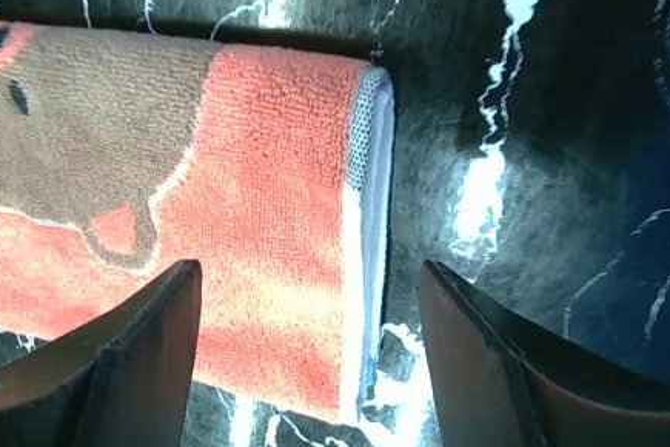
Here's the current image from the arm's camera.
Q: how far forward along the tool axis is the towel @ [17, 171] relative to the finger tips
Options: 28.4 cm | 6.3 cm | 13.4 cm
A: 6.3 cm
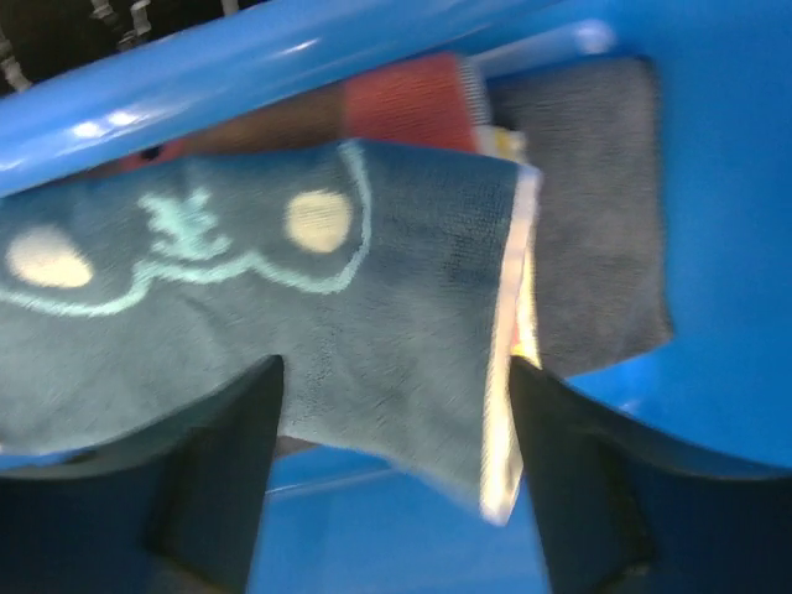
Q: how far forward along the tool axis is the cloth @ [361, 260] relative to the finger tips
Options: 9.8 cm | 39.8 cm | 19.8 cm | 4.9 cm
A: 4.9 cm
